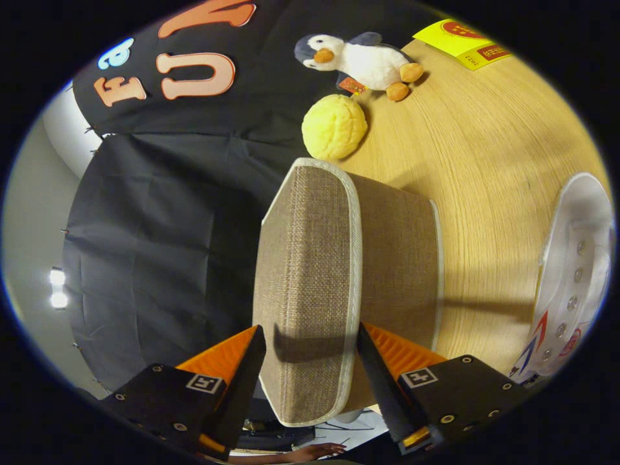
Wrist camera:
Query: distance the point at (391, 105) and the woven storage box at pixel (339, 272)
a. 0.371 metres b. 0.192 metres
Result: a
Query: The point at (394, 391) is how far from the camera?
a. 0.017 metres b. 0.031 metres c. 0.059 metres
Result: c
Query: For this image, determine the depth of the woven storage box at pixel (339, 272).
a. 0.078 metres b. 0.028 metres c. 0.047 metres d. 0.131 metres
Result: d
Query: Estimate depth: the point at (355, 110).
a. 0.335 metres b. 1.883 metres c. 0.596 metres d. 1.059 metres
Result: a
